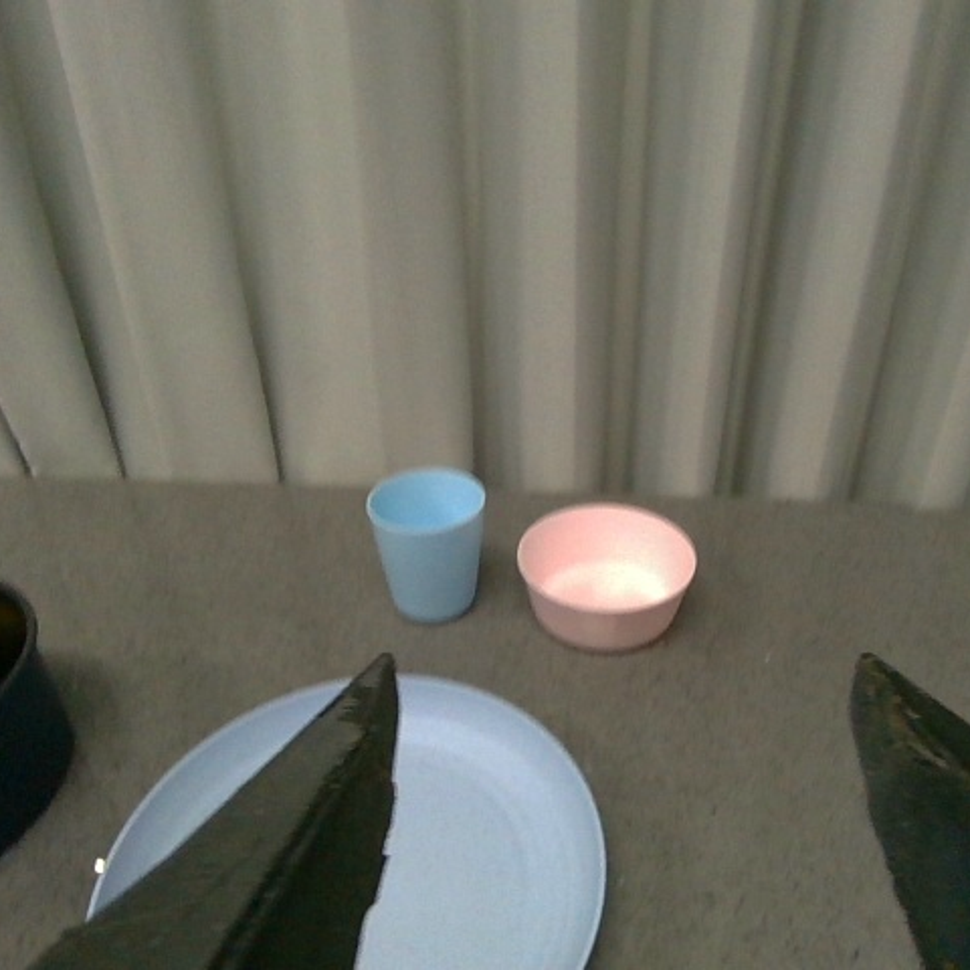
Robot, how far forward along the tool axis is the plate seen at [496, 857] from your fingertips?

171 millimeters

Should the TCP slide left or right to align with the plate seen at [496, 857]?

left

